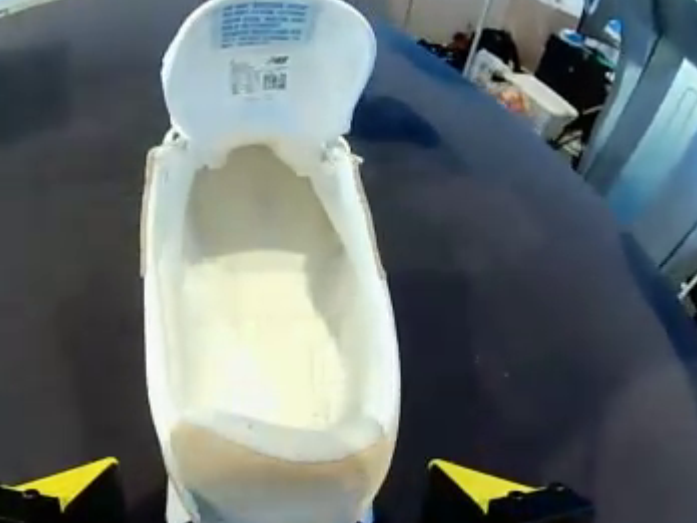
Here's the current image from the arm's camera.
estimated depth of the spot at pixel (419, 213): 32.1 centimetres
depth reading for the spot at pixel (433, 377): 23.2 centimetres
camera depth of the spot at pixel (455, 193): 34.9 centimetres
